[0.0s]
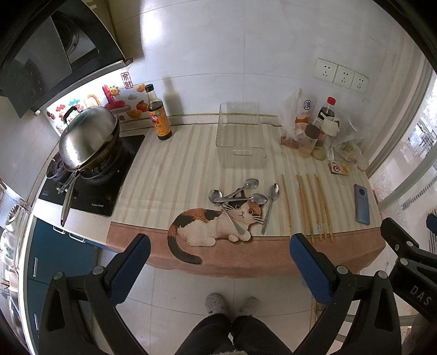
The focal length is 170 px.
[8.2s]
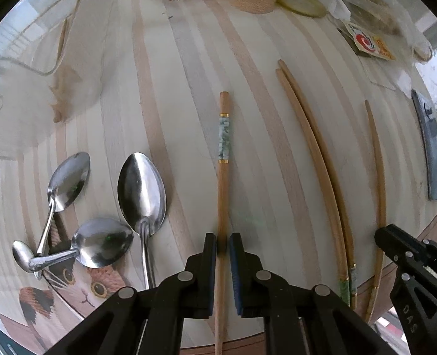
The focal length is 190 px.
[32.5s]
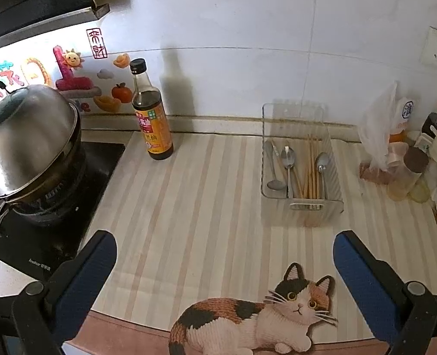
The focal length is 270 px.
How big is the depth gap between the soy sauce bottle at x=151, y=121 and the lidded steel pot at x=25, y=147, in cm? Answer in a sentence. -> Depth difference is 12.9 cm.
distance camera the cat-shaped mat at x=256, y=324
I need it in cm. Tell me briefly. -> Roughly 37.9 cm.
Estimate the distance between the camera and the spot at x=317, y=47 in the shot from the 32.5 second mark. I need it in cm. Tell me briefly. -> Maybe 44.5 cm.
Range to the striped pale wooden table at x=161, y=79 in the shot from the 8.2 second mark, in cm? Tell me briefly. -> 13.4 cm.
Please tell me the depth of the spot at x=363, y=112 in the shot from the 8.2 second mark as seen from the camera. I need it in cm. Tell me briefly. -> About 13.4 cm.
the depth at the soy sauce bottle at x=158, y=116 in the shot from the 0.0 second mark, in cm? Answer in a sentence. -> It's 54.9 cm away.
